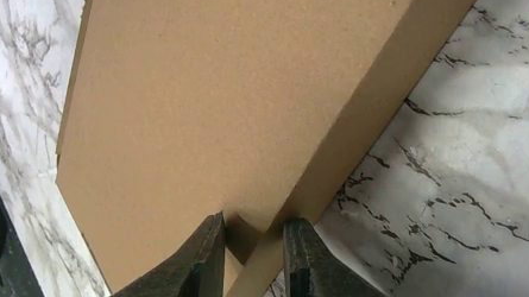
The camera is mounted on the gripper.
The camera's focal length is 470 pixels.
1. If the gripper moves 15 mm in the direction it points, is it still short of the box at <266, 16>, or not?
Yes.
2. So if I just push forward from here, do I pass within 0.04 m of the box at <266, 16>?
No.
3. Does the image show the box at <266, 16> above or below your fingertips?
Above.
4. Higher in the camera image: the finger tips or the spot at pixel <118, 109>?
The spot at pixel <118, 109>.
